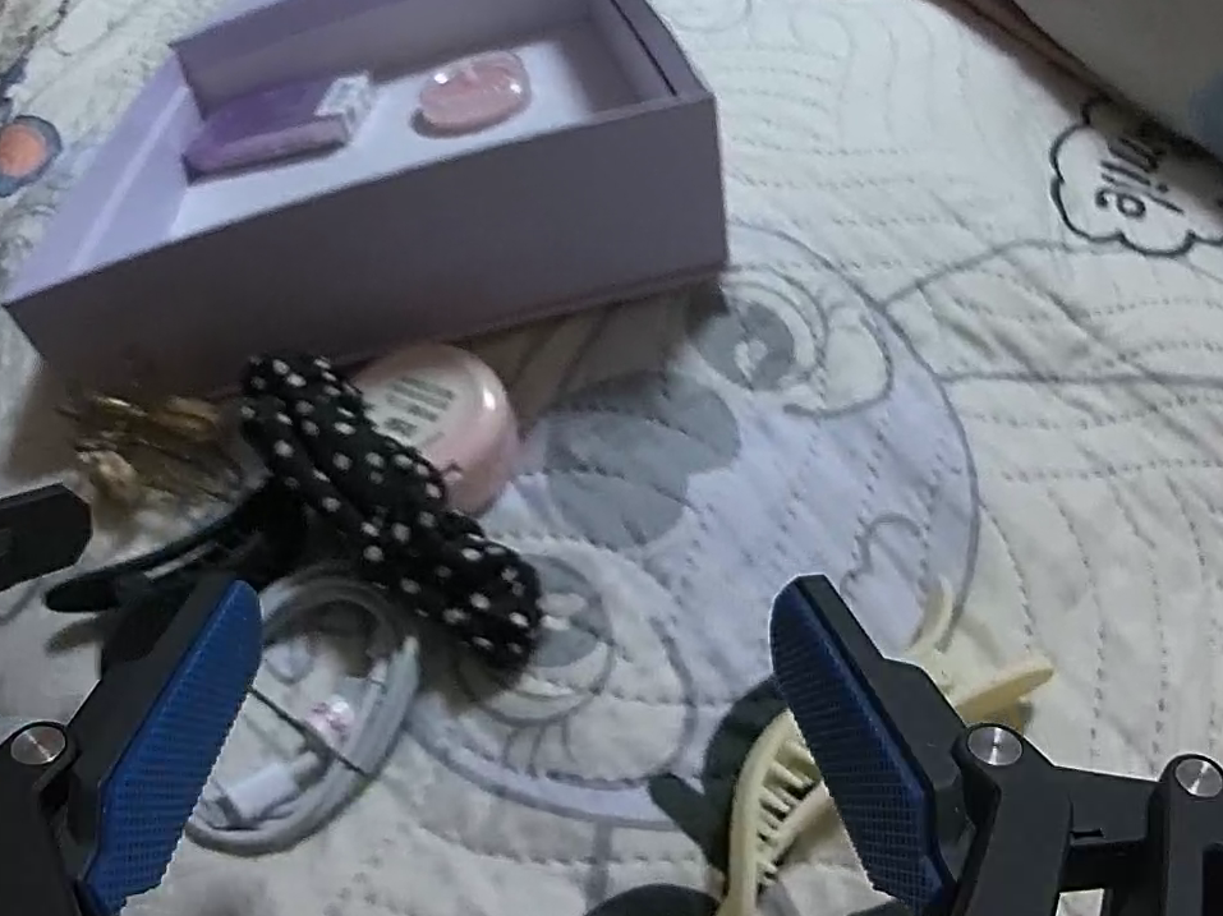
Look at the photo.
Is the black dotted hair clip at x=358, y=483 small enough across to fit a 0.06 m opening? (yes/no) yes
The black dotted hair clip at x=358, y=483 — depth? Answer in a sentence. Relative to the camera, the black dotted hair clip at x=358, y=483 sits at a depth of 0.174 m.
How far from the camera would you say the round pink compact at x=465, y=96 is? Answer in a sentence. Looking through the camera, the round pink compact at x=465, y=96 is about 0.325 m away.
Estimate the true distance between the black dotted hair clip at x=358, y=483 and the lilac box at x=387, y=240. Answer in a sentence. Between the black dotted hair clip at x=358, y=483 and the lilac box at x=387, y=240, the distance is 0.070 m.
